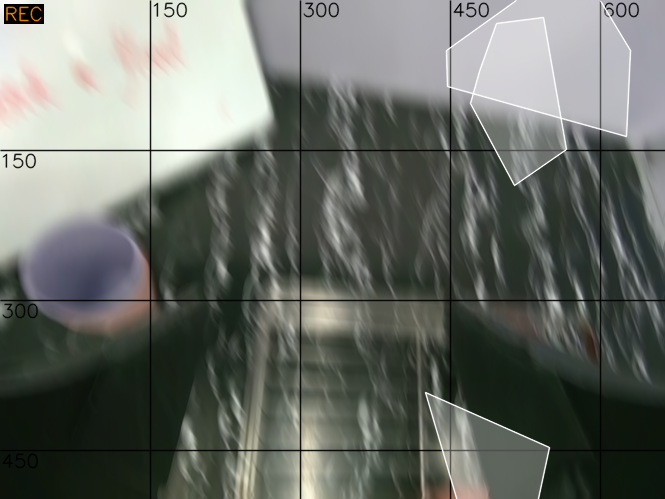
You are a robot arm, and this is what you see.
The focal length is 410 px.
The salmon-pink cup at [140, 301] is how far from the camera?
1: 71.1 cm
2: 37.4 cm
2
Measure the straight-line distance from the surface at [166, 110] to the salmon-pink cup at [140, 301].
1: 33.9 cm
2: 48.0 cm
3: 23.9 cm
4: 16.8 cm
3
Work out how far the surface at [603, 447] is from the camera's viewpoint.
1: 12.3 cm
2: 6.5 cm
2
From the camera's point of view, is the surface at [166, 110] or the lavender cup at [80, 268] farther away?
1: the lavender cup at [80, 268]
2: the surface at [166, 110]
2
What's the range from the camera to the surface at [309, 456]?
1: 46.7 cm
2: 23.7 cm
1
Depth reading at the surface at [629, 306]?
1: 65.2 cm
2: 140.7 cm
1
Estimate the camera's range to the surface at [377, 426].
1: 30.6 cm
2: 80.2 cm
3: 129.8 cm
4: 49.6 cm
4
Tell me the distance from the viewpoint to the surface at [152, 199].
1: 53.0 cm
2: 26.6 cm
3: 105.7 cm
1
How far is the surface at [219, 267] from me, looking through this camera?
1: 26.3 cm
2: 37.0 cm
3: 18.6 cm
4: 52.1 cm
4
